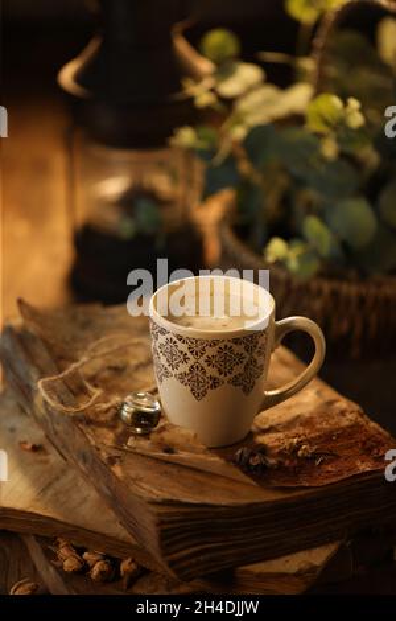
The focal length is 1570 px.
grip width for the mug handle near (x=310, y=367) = 0.033 m
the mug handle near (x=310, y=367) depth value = 1.039 m
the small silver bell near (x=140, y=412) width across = 0.026 m
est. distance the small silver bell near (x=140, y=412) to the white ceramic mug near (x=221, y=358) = 0.069 m
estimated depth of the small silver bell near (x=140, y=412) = 1.019 m
